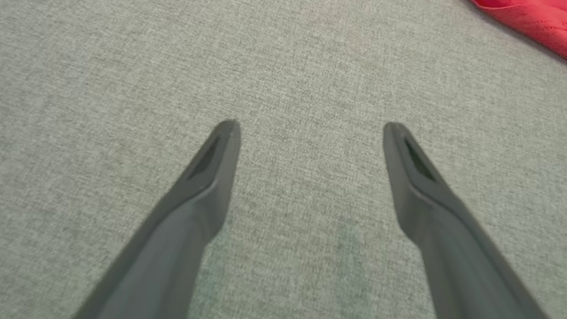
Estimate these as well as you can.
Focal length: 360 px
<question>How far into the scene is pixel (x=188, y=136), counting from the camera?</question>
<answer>144 millimeters</answer>
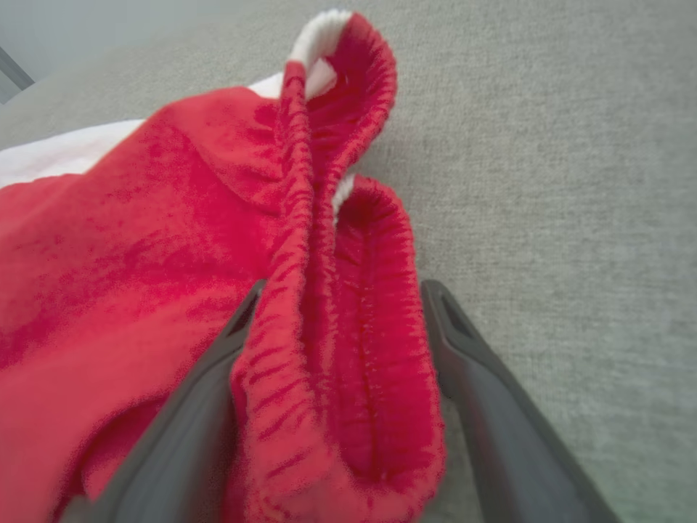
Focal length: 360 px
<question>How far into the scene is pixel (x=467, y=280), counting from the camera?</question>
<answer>94 millimeters</answer>
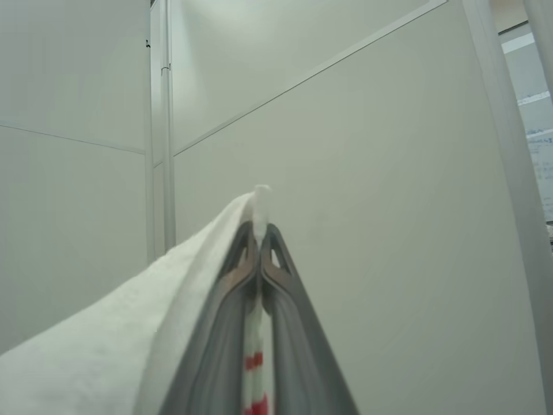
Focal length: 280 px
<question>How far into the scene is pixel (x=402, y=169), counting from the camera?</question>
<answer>401 millimeters</answer>
